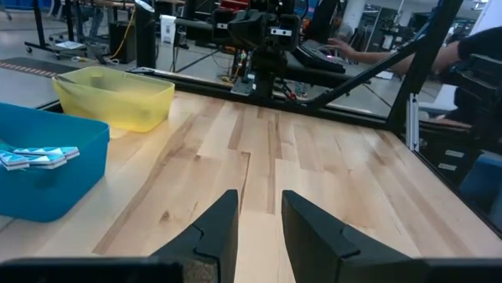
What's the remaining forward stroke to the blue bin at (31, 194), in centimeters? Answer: approximately 12.7 centimeters
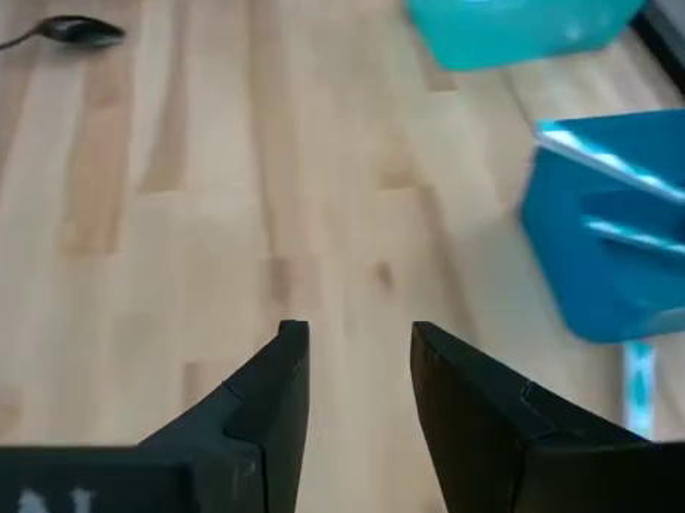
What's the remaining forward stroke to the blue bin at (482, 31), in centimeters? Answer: approximately 32.5 centimeters
